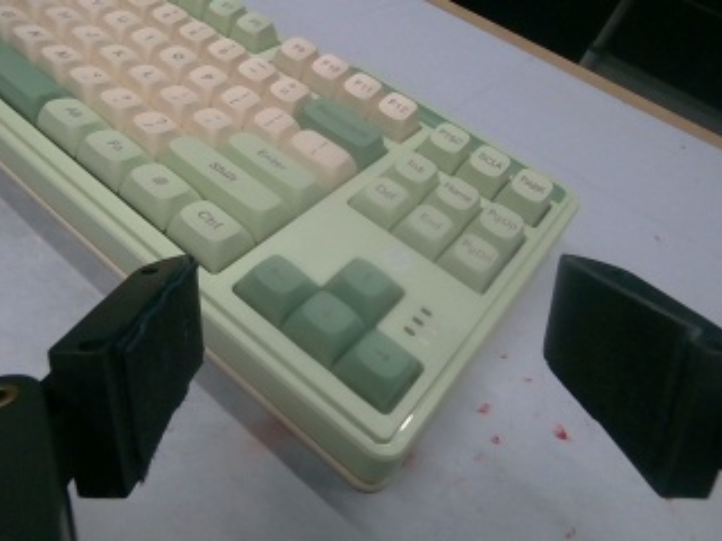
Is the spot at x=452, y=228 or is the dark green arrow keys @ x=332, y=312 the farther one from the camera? spot at x=452, y=228
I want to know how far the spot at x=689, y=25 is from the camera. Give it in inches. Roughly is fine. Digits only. 52
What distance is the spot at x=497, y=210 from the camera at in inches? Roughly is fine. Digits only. 7
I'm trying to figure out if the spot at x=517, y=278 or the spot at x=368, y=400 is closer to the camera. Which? spot at x=368, y=400
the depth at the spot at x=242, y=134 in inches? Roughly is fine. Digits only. 7
